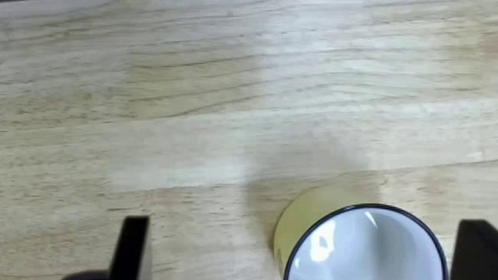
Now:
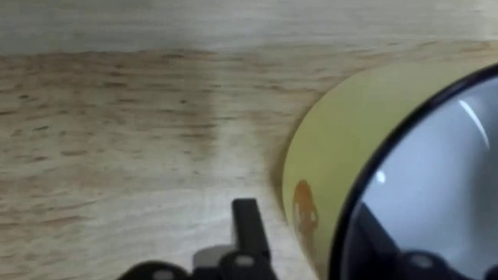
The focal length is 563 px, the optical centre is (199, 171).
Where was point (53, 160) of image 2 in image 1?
[158, 240]
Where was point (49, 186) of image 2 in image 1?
[156, 253]
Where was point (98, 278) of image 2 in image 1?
out of view
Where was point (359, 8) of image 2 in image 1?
[307, 159]
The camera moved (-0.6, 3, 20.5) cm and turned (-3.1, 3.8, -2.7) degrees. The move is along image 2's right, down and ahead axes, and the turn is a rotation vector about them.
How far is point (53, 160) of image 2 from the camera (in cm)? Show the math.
Match in image 1: (158, 240)
Lens distortion: small
Without the rotation = (158, 240) rotated by (3.1, -3.8, 2.7) degrees = (118, 207)
Shift in x = 118 - 53 = 65 px
Pixels from centre = 118 - 199 = -81 px
Depth = (focal length * move right - pixels from centre * move ahead) / shift = (563 * (-0.6) - (-81) * 20.5) / 65 = (-337.8 - (-1660.5)) / 65 = 1322.7 / 65 = 20.3 cm
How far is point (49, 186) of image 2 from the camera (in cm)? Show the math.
Match in image 1: (156, 253)
Lens distortion: small
Without the rotation = (156, 253) rotated by (3.1, -3.8, 2.7) degrees = (115, 220)
Shift in x = 115 - 49 = 66 px
Pixels from centre = 115 - 199 = -84 px
Depth = (focal length * move right - pixels from centre * move ahead) / shift = (563 * (-0.6) - (-84) * 20.5) / 66 = (-337.8 - (-1722)) / 66 = 1384.2 / 66 = 21.0 cm
